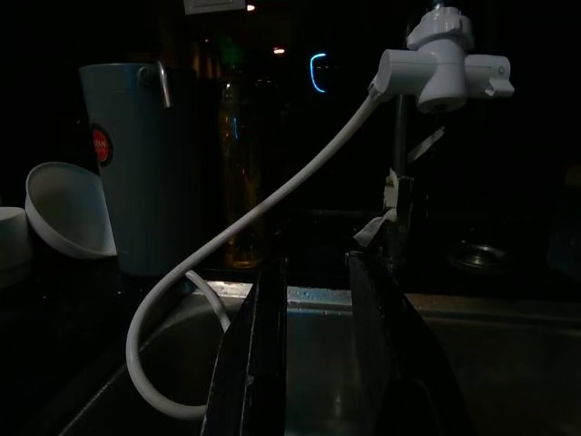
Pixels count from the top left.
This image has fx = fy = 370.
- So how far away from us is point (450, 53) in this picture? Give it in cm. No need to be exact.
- It's roughly 23 centimetres from the lens.
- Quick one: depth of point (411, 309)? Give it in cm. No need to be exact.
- I'd say 8 centimetres.
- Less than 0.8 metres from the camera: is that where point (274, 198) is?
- Yes
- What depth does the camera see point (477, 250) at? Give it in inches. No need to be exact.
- Its depth is about 18 inches.
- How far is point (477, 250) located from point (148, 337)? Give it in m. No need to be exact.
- roughly 0.40 metres
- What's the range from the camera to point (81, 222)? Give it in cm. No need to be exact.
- 50 centimetres, roughly.
